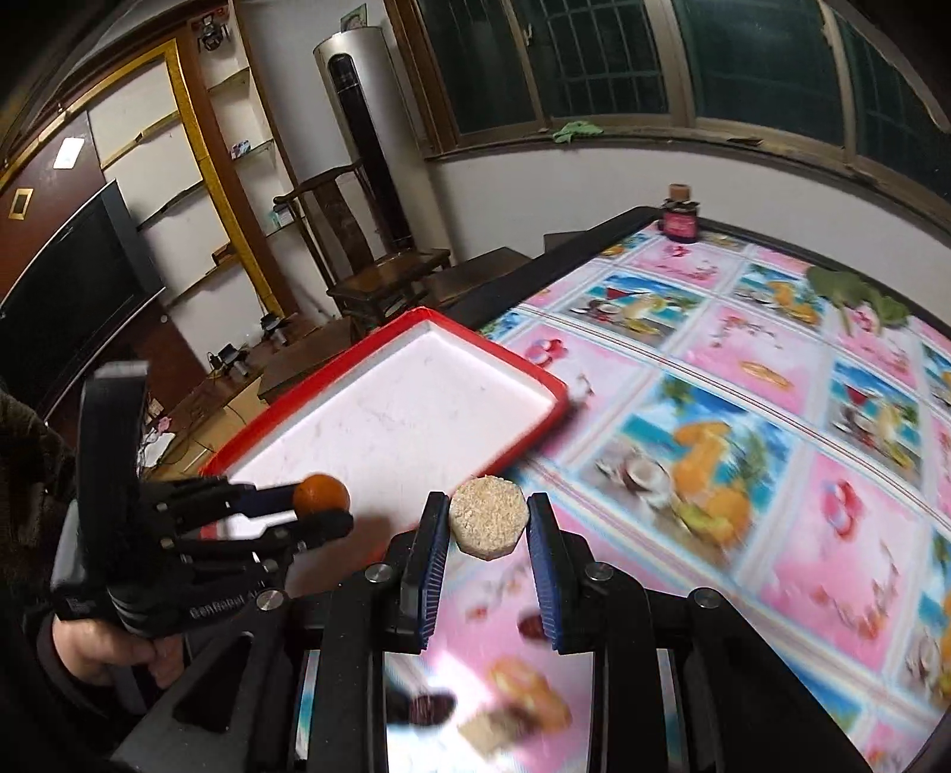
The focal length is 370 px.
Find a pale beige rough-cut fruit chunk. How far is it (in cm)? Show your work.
Location: (487, 508)
Edge pixels: (472, 555), (501, 478)
Size in pixels = √((501 - 472)² + (555 - 478)²) = 82 px
True size ≈ 2.7 cm
Depth = focal length · true size / size in pixels = 370 · 2.7 / 82 = 12.2 cm
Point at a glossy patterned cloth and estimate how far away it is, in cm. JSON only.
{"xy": [750, 444], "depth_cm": 21.4}
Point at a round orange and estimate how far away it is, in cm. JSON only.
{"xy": [318, 492], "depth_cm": 19.9}
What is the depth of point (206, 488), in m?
0.175
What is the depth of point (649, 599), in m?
0.070
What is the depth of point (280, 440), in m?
0.326
